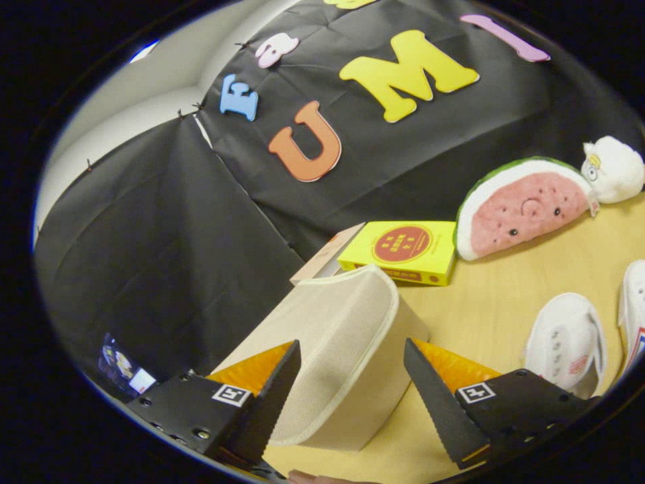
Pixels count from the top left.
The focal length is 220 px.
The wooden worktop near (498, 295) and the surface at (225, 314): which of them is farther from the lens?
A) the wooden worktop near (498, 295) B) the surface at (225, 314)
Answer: B
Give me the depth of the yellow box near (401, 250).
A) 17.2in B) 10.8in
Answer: A
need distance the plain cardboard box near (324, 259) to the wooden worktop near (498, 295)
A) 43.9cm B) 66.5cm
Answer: A
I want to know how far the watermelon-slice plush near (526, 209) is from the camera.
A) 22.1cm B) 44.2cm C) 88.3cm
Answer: A
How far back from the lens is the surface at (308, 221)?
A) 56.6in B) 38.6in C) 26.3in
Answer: B
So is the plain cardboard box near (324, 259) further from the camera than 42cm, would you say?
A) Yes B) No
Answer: A
